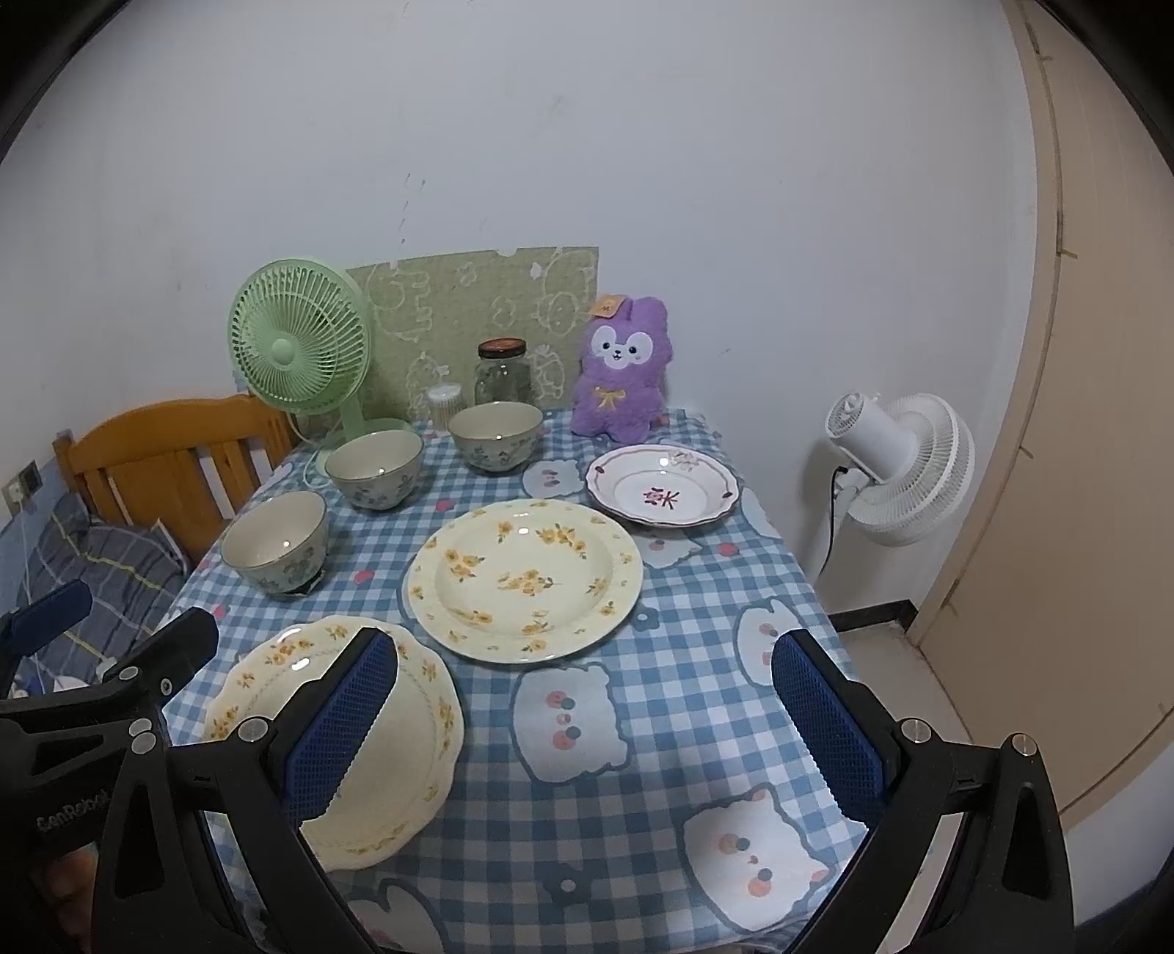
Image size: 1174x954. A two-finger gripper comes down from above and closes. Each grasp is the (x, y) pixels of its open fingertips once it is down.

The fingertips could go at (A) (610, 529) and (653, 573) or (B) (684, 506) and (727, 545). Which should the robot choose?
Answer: B

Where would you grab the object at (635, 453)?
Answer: [[688, 503], [726, 549]]

